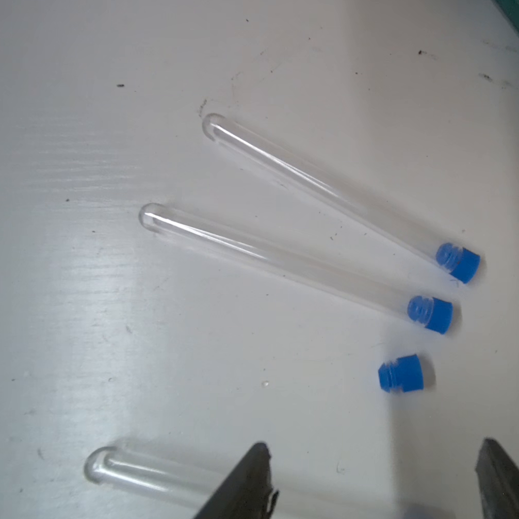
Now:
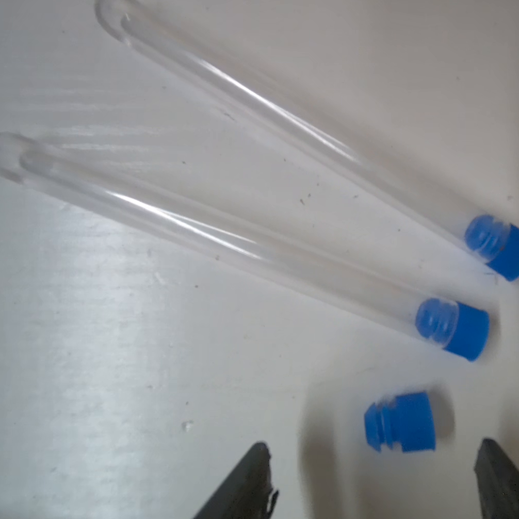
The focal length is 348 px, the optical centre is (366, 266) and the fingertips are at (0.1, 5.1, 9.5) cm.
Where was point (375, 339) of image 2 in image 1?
[382, 323]
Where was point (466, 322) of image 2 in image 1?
[438, 310]
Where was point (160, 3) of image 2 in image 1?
[236, 116]
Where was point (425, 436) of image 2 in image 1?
[417, 382]
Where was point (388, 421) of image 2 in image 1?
[394, 374]
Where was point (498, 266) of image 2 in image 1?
[457, 275]
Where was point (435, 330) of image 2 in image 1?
[419, 315]
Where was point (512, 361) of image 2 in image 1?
[470, 334]
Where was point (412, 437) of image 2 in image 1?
[409, 383]
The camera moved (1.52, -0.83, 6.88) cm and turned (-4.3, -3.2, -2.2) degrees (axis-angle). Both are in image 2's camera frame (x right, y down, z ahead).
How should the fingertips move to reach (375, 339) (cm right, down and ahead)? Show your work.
In image 1: (382, 323)
Lens distortion: small
Without the rotation = (382, 323) rotated by (4.3, 3.2, 2.2) degrees = (400, 298)
Parallax in y = 298 - 339 = -41 px
Pixels from centre = 298 - 266 = 32 px
Depth = (focal length * move down - pixels from centre * move ahead) / parallax = (348 * (-0.83) - 32 * 6.88) / (-41) = (-288.84 - 220.16) / (-41) = -509 / (-41) = 12.4 cm
Right of the camera: about 0.3 cm
Down from the camera: about 2.4 cm
Offset = (right, down, depth) - fingertips = (0.3, 2.4, 12.4) - (0.1, 5.1, 9.5) = (0.2, -2.7, 2.9) cm
Between the fingers? no
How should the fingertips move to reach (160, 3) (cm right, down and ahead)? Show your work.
In image 1: (236, 116)
Lens distortion: small
Without the rotation = (236, 116) rotated by (4.3, 3.2, 2.2) degrees = (260, 82)
Parallax in x = 260 - 160 = 100 px
Pixels from centre = 260 - 366 = -106 px
Depth = (focal length * move right - pixels from centre * move ahead) / parallax = (348 * 1.52 - (-106) * 6.88) / 100 = (528.96 - (-729.28)) / 100 = 1258.24 / 100 = 12.6 cm
Right of the camera: about -7.5 cm
Down from the camera: about -8.9 cm
Offset = (right, down, depth) - fingertips = (-7.5, -8.9, 12.6) - (0.1, 5.1, 9.5) = (-7.6, -14.0, 3.1) cm
Between the fingers? no
